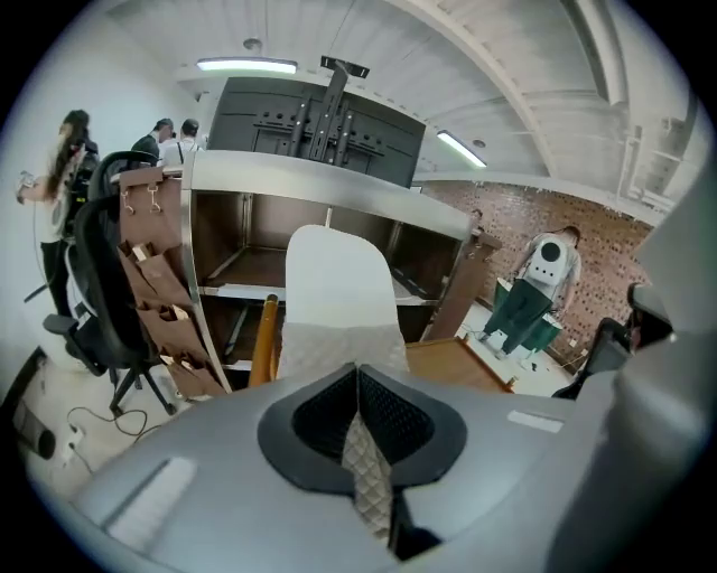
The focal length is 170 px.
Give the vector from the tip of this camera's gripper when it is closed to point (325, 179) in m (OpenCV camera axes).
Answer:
(-0.075, -0.261, 0.188)

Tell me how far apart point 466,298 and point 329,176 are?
2.323 ft

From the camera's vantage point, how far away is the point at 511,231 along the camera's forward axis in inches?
102.22

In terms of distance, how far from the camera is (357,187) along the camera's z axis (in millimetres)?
323

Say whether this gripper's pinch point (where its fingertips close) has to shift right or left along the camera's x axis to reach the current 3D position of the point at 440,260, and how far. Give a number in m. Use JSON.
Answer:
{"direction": "right", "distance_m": 0.283}

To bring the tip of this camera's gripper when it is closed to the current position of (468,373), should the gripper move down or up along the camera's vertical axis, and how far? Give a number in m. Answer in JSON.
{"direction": "down", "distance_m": 0.233}

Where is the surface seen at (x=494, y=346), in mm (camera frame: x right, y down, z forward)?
(1733, 795, 1759)

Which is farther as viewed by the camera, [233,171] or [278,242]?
[278,242]

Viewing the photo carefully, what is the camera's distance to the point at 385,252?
919 millimetres

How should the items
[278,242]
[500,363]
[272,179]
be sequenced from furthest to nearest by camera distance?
1. [500,363]
2. [278,242]
3. [272,179]

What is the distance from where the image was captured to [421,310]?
64.2 cm

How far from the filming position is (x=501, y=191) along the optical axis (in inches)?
107.10

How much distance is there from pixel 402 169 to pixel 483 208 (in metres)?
3.512

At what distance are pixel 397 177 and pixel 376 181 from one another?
73.2 centimetres

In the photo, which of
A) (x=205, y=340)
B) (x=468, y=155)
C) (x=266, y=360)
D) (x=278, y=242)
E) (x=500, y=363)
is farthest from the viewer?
(x=468, y=155)

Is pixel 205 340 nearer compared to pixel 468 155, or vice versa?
pixel 205 340

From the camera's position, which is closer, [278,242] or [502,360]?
[278,242]

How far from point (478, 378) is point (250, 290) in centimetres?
71.1

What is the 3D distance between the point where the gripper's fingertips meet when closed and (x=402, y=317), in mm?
681

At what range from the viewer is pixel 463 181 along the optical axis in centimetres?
352.4

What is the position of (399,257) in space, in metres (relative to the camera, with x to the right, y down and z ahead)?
(0.204, -0.137, 0.844)

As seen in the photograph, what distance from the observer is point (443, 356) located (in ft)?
1.657

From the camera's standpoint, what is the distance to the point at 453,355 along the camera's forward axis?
518 millimetres

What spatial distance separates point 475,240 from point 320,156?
75.4cm

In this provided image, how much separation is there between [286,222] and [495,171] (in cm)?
459.8

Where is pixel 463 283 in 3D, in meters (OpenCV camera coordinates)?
(0.414, -0.004, 0.613)

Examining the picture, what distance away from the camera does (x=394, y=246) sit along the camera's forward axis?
2.900ft
